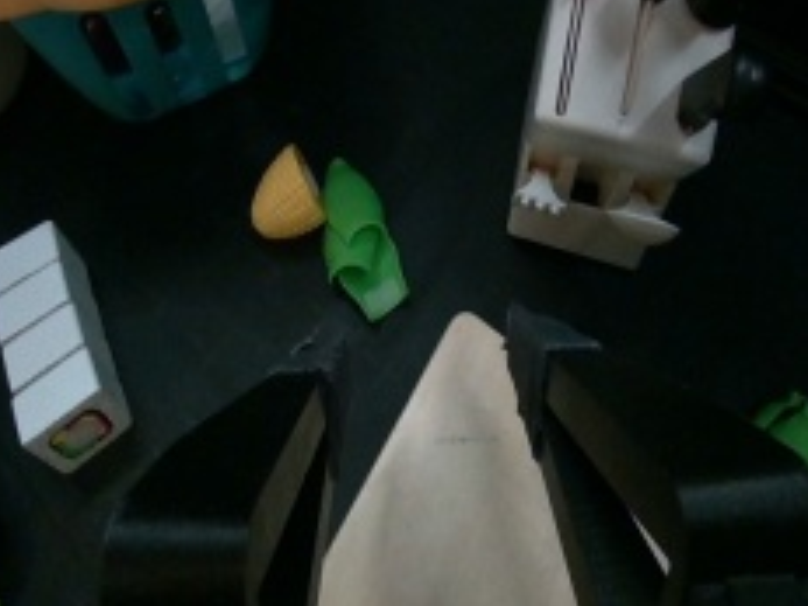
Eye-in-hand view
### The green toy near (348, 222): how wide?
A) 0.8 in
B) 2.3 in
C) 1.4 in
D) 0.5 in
C

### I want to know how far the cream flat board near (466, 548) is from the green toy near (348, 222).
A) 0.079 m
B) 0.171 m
B

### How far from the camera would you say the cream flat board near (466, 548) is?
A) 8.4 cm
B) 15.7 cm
B

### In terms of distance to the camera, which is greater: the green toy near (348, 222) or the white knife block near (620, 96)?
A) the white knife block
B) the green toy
B

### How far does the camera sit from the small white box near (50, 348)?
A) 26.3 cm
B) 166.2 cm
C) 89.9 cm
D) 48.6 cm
A

